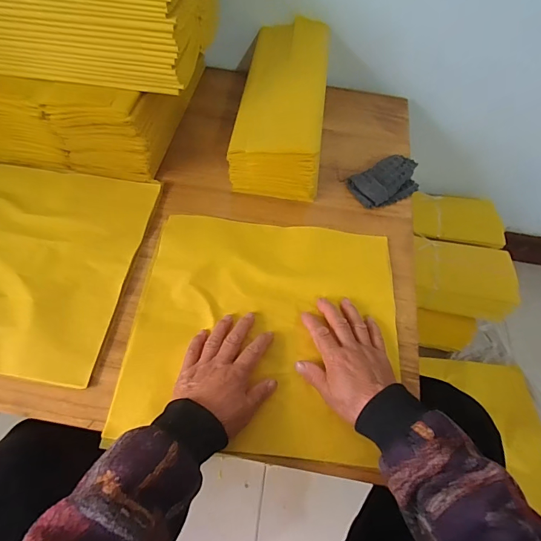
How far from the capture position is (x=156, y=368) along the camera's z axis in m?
0.422

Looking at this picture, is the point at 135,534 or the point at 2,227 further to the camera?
the point at 2,227

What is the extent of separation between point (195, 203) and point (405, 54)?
96.0 centimetres

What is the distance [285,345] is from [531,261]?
1.018 meters

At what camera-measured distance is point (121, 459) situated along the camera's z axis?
292mm

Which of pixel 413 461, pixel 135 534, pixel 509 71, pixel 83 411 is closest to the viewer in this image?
pixel 135 534

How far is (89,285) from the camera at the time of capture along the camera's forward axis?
18.14 inches

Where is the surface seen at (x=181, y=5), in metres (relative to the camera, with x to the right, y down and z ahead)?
(-0.108, -0.320, 0.448)

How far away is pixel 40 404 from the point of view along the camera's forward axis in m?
0.395

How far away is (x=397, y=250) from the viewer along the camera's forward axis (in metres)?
0.526

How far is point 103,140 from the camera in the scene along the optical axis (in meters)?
0.508

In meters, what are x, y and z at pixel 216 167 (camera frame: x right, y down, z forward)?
(-0.087, -0.166, 0.598)

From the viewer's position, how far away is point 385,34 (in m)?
1.154

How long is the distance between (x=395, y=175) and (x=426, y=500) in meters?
0.429

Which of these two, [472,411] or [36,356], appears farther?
[472,411]

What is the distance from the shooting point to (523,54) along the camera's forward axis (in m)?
0.916

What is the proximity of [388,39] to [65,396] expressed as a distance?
4.219 feet

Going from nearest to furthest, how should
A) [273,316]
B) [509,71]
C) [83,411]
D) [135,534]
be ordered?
[135,534], [83,411], [273,316], [509,71]

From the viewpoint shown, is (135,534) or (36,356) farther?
(36,356)

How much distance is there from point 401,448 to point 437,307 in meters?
0.488

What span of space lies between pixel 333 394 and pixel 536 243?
967 millimetres

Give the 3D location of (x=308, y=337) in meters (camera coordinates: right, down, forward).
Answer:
(0.046, 0.081, 0.444)

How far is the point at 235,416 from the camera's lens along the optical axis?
0.366 metres
